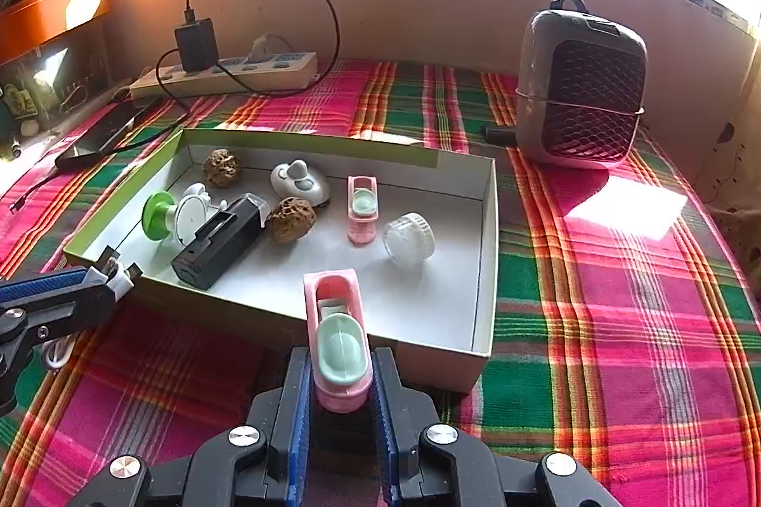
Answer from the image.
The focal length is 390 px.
Operator: Which is narrower when measured in real life, the dark grille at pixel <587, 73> or the pink clip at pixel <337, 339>?
Robot: the pink clip
Operator: The black adapter doesn't move, so does the dark grille have to travel farther from the camera or closer to the camera to get to it?
Robot: farther
Operator: Compared with the dark grille, is the black adapter further right or left in the photo?
Robot: left
Operator: The pink clip doesn't move. Which way, right or left, does the dark grille need to travel in the image to reach it?
Robot: left
Operator: Seen from the camera, does the black adapter appear closer or farther than the pink clip?
Robot: farther
Operator: Is the plaid cloth at pixel <633, 359> sitting left or right of the black adapter in the photo?
Robot: right
Operator: Moving the pink clip so it sits at the plaid cloth at pixel <633, 359>: farther from the camera, or closer to the camera?
Robot: farther
Operator: Assuming the dark grille stays put, should the pink clip be carried down or up in the picture to reach it?
Robot: up
